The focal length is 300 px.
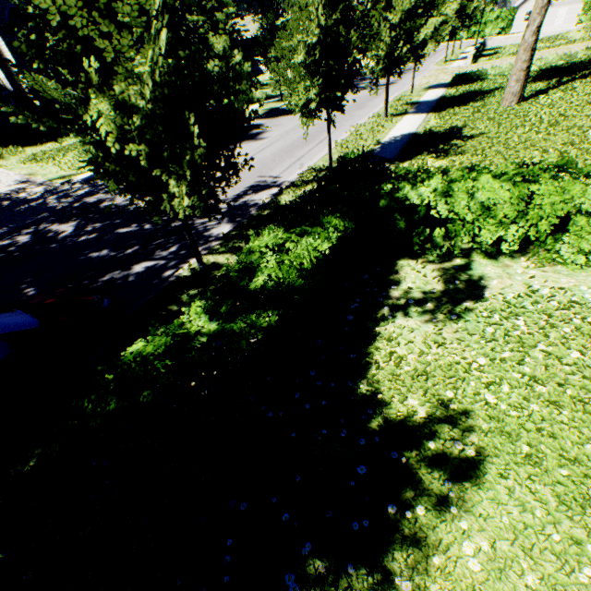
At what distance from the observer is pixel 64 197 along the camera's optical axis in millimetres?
13383

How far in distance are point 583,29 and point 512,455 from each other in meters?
50.0

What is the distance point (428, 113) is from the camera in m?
16.5

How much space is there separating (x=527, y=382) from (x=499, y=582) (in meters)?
2.15

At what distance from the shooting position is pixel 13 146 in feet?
66.7

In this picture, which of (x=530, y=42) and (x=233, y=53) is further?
(x=233, y=53)

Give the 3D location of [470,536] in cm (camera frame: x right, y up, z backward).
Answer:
(166, -228, -280)

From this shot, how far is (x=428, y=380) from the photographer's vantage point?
414 centimetres

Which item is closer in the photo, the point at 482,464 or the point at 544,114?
the point at 482,464

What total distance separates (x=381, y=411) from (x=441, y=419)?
0.72m

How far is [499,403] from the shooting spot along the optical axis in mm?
3684

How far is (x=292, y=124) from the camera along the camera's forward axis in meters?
19.1

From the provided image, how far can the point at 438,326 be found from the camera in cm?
482

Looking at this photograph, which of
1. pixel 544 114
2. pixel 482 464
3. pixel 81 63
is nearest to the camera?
pixel 482 464

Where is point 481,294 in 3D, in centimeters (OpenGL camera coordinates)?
(323, 2, -512)

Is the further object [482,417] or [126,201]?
[126,201]

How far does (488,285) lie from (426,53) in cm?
2095

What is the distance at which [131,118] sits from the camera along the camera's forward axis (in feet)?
15.5

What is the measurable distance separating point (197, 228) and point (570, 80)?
2002 cm

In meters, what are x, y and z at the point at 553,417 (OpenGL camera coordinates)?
(2.94, -1.40, -3.37)

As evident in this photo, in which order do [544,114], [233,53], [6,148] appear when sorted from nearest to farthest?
[544,114]
[233,53]
[6,148]

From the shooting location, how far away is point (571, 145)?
358 inches

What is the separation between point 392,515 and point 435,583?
567 mm
